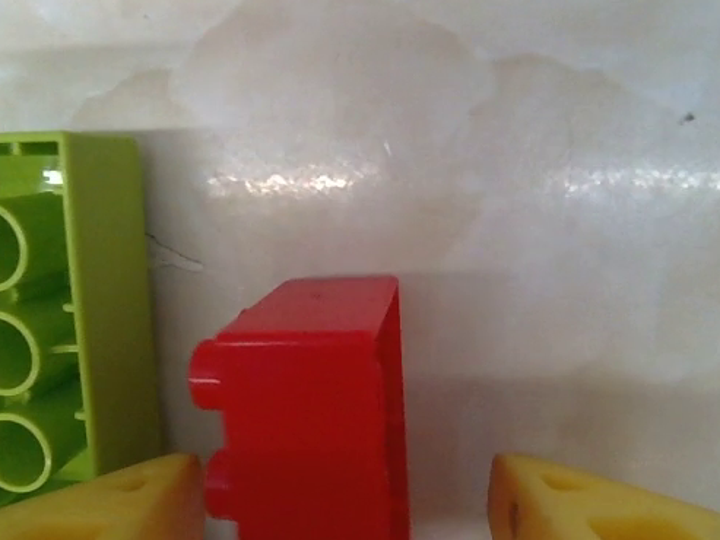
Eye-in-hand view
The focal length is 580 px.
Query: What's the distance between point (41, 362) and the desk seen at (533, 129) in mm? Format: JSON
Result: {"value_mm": 81}
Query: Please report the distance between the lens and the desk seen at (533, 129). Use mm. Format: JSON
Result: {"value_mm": 87}
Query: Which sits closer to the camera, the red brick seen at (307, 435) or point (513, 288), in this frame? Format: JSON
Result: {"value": "red brick seen at (307, 435)"}
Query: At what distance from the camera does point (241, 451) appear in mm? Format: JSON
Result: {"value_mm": 70}
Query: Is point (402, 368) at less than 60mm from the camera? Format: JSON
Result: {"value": false}
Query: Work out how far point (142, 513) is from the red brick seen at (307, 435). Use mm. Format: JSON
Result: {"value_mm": 23}
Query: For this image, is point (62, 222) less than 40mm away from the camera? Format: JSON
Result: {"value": false}
